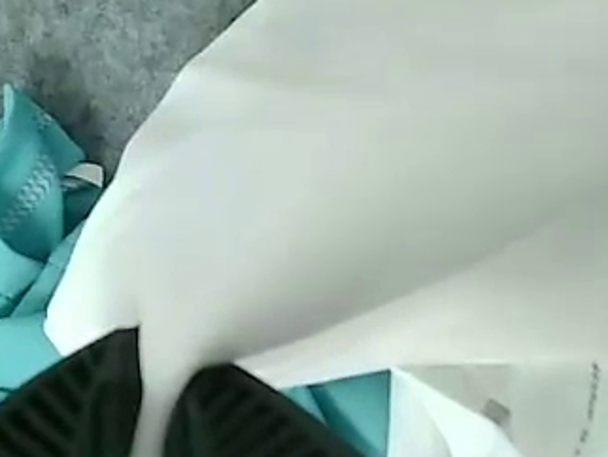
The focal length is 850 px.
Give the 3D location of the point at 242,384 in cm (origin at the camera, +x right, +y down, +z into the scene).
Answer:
(-0.9, 2.2, 11.9)

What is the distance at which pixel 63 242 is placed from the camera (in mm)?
213

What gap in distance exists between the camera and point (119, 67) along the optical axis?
24.1 centimetres

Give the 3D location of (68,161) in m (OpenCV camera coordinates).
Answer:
(-0.064, -0.018, 0.227)

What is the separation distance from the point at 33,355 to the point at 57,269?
0.075ft

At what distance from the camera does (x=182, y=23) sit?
235 mm

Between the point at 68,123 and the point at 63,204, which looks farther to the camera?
the point at 68,123

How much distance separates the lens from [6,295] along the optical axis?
206 mm

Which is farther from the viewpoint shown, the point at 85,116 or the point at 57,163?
the point at 85,116

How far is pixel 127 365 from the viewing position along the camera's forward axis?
0.121 metres

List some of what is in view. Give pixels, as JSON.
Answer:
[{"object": "white shirt", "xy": [448, 129]}]

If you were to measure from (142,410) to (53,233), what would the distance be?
0.102 m

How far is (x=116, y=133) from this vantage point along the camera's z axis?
0.795 ft

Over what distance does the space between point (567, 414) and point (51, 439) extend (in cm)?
10.4

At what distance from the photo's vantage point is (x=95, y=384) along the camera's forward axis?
11.3cm

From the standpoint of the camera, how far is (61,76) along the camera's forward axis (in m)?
0.246

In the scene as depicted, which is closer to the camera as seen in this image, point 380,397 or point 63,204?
point 380,397

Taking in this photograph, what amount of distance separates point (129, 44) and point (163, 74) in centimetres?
1.4
